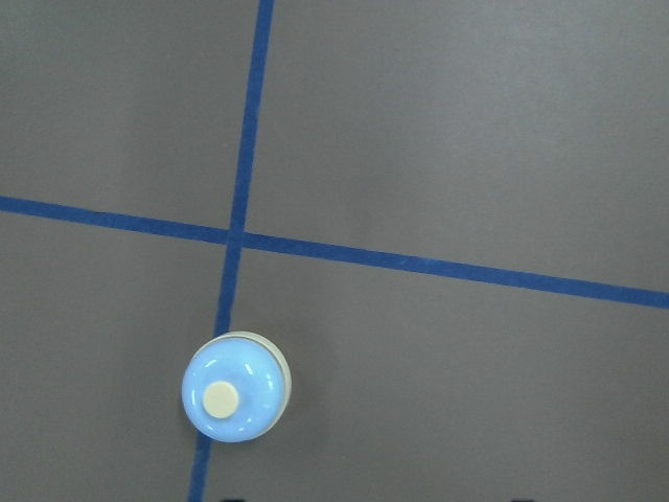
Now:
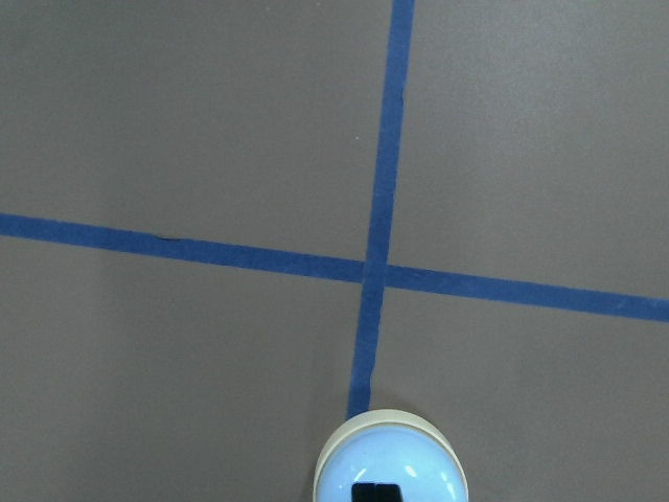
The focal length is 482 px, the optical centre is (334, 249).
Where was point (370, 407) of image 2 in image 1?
[230, 329]
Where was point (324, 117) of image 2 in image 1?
[204, 130]
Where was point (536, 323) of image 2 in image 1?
[345, 274]
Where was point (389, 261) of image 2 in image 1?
[245, 230]
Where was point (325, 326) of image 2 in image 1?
[201, 274]
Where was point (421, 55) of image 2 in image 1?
[271, 89]
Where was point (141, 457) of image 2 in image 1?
[74, 361]
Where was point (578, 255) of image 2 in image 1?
[375, 227]
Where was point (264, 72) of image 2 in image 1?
[164, 99]
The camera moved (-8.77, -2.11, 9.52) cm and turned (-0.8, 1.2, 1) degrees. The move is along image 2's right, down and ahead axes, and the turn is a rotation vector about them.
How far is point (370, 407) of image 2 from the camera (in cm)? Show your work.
Same point in image 1: (230, 329)
Lens distortion: small
With the camera's turn undone = (230, 329) rotated by (0.8, -1.2, -1) degrees = (221, 324)
Parallax in x = 221 - 370 = -149 px
Pixels from centre = 221 - 334 = -113 px
Depth = (focal length * move right - pixels from centre * move ahead) / parallax = (482 * (-8.77) - (-113) * 9.52) / (-149) = (-4227.14 - (-1075.76)) / (-149) = -3151.38 / (-149) = 21.2 cm
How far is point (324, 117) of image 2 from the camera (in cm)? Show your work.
Same point in image 1: (204, 130)
Lens distortion: small
With the camera's turn undone = (204, 130) rotated by (0.8, -1.2, -1) degrees = (190, 125)
Parallax in x = 190 - 324 = -134 px
Pixels from centre = 190 - 334 = -144 px
Depth = (focal length * move right - pixels from centre * move ahead) / parallax = (482 * (-8.77) - (-144) * 9.52) / (-134) = (-4227.14 - (-1370.88)) / (-134) = -2856.26 / (-134) = 21.3 cm
